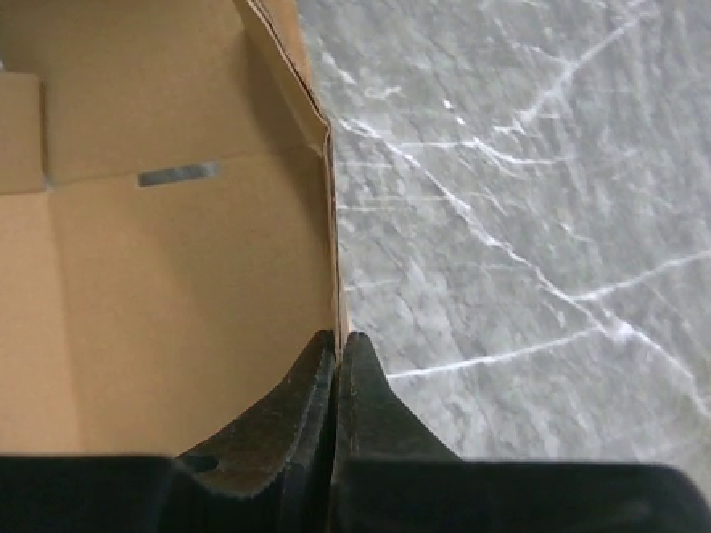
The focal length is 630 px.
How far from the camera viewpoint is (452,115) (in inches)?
11.97

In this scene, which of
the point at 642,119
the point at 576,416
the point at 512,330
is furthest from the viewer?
the point at 642,119

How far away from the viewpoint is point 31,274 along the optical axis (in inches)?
7.94

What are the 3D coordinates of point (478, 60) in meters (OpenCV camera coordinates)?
(0.061, -0.102, 0.313)

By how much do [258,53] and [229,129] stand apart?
0.02m

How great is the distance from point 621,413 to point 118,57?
1.068 feet

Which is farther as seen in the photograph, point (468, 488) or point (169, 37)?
point (169, 37)

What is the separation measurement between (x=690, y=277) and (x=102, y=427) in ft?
1.20

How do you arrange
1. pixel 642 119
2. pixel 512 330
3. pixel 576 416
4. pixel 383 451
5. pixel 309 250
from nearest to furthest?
pixel 383 451
pixel 309 250
pixel 512 330
pixel 576 416
pixel 642 119

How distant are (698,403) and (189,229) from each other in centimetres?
36.7

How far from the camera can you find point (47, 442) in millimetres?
203

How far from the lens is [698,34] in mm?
417

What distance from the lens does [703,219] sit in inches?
16.38

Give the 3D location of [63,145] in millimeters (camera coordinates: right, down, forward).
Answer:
(-92, -38, 200)

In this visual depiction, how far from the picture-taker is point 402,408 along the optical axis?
3.79 inches

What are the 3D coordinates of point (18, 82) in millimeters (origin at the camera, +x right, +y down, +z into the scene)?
(-103, -56, 193)

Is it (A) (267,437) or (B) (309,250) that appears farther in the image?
(B) (309,250)

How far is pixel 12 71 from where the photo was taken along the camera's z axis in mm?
200

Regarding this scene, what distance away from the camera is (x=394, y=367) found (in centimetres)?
28.4

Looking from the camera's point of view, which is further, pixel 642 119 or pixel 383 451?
pixel 642 119

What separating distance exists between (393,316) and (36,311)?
5.68 inches

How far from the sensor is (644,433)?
0.38m
